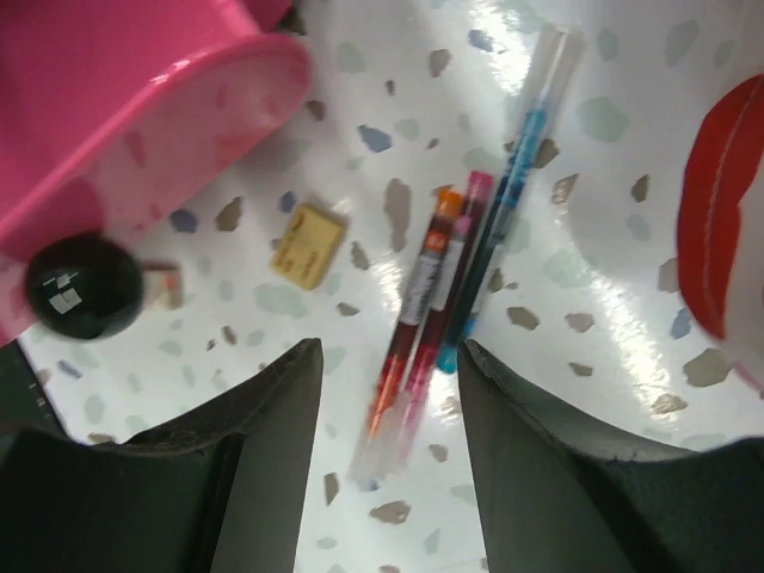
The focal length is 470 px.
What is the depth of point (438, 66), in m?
0.189
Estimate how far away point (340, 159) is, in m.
0.205
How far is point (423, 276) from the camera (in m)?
0.199
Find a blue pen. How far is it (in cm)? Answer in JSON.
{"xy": [558, 50], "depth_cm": 17.8}
